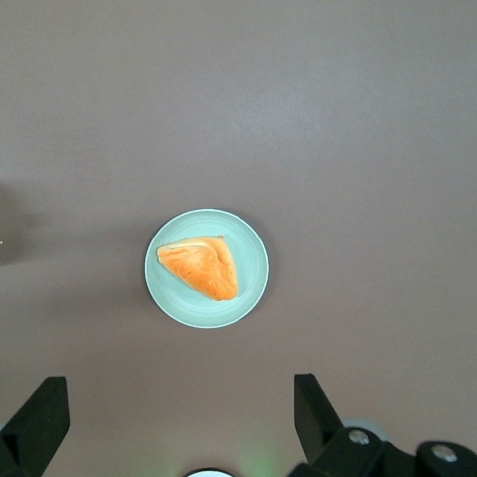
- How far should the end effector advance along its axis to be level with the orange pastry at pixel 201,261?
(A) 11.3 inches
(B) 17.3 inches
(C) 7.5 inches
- (B)
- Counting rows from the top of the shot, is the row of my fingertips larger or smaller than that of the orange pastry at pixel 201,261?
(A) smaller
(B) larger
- (B)
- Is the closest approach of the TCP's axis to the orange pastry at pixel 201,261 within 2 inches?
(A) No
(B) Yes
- (B)
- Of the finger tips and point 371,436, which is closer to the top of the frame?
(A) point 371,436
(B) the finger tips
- (B)
